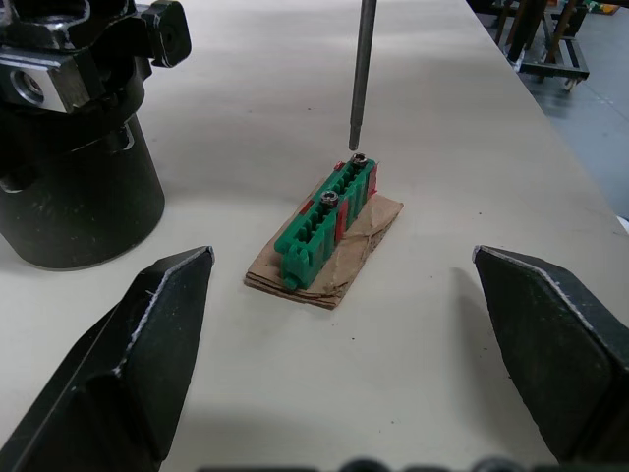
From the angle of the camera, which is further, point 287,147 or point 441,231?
point 287,147

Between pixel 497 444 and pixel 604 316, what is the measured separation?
0.111 feet

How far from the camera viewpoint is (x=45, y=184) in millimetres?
92

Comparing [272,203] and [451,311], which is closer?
[451,311]

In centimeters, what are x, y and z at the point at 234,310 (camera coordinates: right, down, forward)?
(-2.1, 2.0, 10.1)

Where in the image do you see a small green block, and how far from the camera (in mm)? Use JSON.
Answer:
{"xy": [328, 209], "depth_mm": 107}

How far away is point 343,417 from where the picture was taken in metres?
0.08

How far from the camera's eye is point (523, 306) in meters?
0.08

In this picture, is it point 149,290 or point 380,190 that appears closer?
point 149,290

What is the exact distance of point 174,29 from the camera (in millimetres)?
89

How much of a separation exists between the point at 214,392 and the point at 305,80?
165 mm

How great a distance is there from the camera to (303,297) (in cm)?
10.3

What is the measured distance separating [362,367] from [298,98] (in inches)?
5.43

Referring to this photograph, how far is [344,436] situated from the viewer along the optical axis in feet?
0.26

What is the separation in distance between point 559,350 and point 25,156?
0.11 meters

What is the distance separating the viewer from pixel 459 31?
0.26m

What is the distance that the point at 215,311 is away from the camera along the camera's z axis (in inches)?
3.98

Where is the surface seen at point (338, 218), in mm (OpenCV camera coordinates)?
(7, -4, 108)
